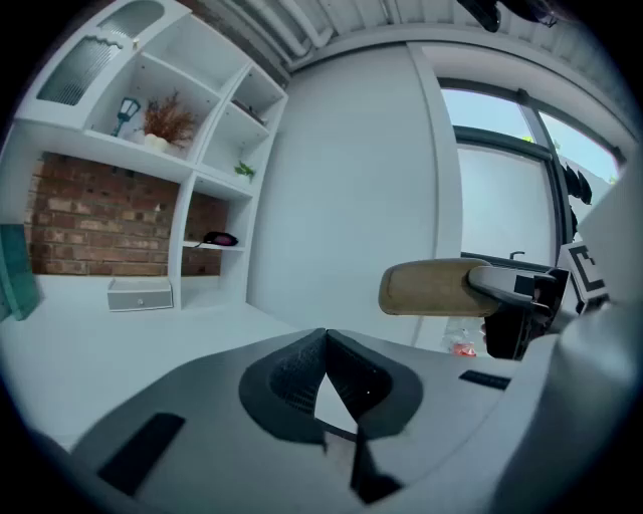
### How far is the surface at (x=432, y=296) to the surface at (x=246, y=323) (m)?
around 0.562 m

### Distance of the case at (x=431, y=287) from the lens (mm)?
around 171 mm

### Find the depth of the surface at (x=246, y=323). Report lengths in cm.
around 48.7 cm

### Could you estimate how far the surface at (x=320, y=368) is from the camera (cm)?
around 9.3 cm

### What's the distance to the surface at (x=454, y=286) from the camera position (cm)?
around 15.6 cm

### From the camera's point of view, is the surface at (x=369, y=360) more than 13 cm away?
nope

